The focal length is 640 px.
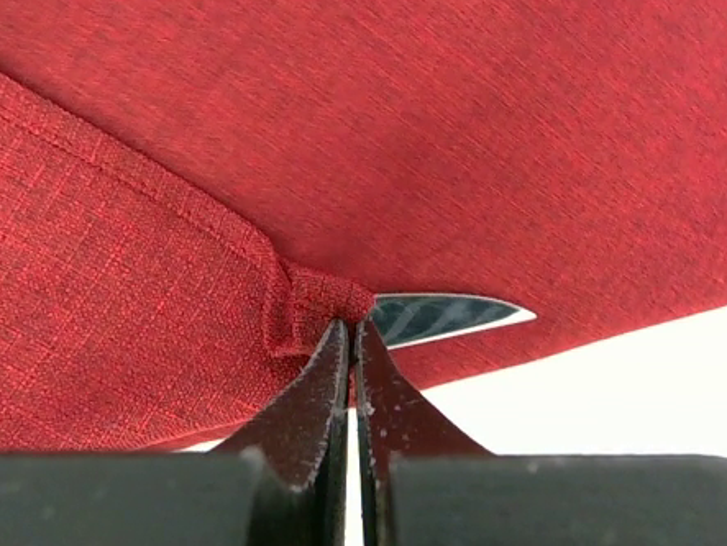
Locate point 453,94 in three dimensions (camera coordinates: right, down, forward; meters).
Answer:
(0.027, -0.053, 0.187)

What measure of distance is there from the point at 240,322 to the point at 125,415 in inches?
1.53

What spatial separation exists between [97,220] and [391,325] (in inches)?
3.33

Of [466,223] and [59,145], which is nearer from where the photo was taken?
[59,145]

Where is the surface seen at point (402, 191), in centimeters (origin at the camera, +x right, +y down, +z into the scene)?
(1.2, -2.4, 18.7)

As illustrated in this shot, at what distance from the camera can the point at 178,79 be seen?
16.7 centimetres

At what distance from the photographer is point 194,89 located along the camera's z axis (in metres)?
0.169

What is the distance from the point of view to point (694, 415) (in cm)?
23.0

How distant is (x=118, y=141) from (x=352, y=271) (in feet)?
0.238

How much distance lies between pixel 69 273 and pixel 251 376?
0.055 meters

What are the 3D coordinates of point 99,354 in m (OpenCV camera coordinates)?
(-0.069, 0.021, 0.169)

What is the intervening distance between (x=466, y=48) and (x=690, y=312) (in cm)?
11.7

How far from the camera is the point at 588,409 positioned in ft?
0.715

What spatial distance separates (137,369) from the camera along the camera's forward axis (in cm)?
17.2

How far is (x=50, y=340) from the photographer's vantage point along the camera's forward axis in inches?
6.53

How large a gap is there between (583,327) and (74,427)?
0.507 feet

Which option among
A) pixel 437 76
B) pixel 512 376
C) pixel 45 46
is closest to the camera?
pixel 45 46

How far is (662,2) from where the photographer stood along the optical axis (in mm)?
198

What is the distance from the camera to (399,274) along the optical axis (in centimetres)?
19.1

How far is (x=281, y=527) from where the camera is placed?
1.76 inches

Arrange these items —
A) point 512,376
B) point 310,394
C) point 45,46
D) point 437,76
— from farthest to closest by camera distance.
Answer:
point 512,376, point 437,76, point 45,46, point 310,394

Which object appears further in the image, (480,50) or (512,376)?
(512,376)

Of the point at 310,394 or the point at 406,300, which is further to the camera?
the point at 406,300
